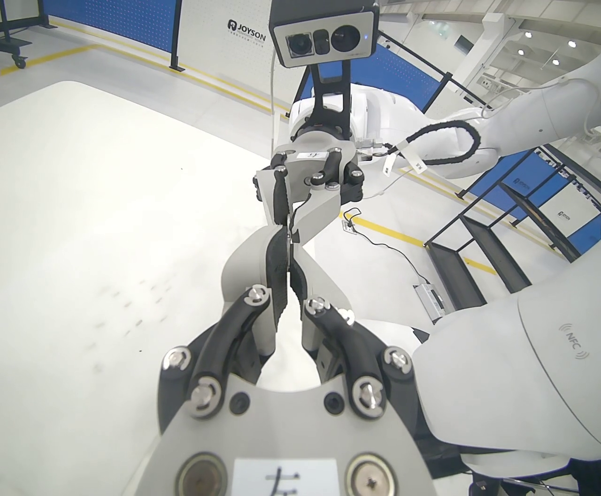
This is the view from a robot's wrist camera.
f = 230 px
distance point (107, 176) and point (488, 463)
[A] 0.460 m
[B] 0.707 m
B
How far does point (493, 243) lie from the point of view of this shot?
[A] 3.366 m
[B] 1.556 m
B
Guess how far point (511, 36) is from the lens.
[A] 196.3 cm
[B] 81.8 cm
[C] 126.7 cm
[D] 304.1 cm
D
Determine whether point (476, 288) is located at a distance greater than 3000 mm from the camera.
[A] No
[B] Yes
A
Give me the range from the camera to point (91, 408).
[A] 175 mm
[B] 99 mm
A
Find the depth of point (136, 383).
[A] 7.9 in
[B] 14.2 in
A
